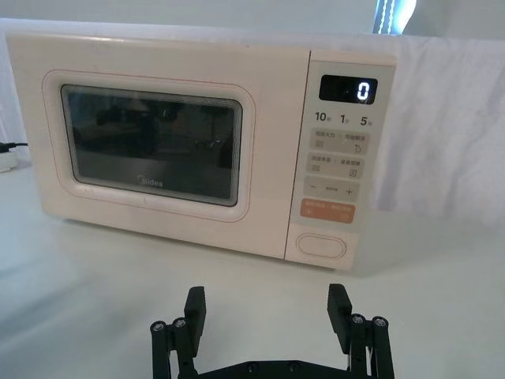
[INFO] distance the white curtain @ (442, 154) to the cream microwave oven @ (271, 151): 433 mm.
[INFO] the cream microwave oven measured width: 236 mm.
